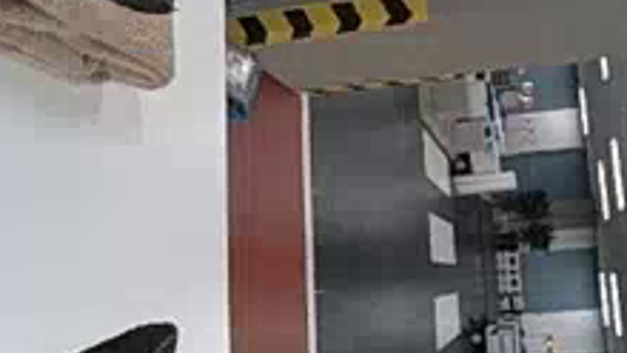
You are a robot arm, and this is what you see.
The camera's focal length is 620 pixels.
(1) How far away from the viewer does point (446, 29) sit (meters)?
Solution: 2.353
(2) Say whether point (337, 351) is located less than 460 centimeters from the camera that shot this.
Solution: yep
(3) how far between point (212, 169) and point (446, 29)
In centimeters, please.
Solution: 192.8
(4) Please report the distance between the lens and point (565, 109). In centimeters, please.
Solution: 1106.0
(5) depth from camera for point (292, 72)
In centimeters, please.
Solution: 282.4
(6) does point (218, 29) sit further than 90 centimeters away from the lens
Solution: nope
